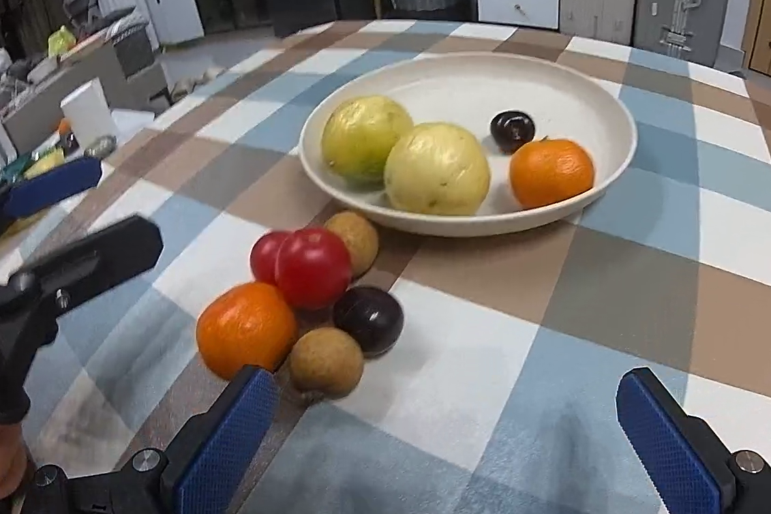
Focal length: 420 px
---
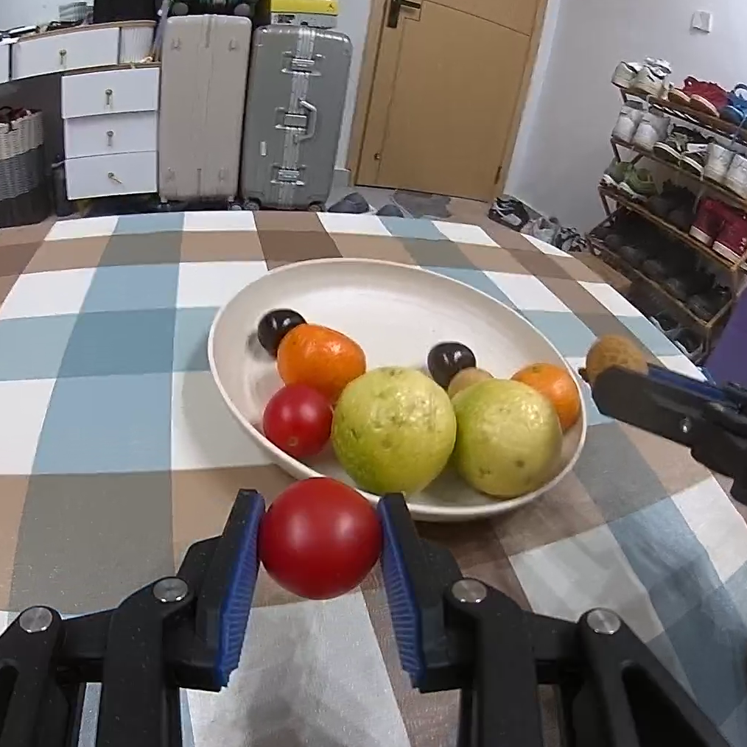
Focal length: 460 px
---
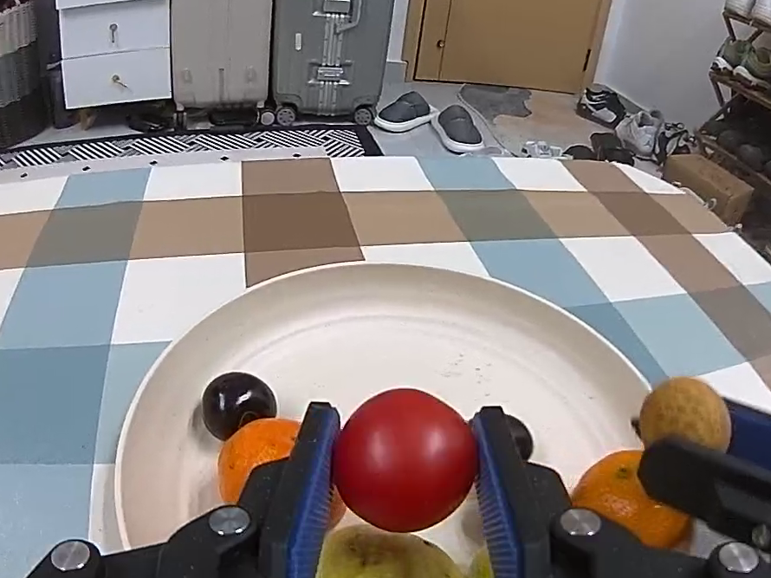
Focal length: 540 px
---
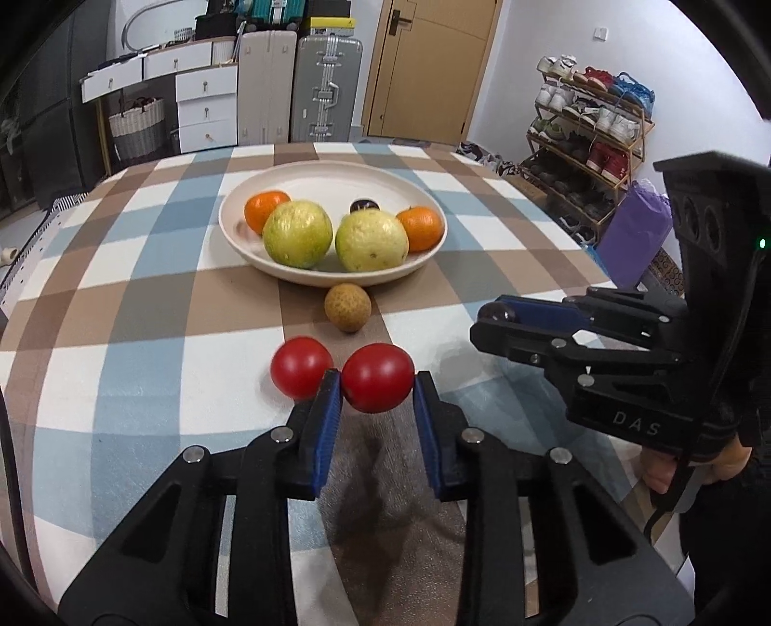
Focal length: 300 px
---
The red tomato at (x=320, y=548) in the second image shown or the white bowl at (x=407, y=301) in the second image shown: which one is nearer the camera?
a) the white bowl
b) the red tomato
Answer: b)
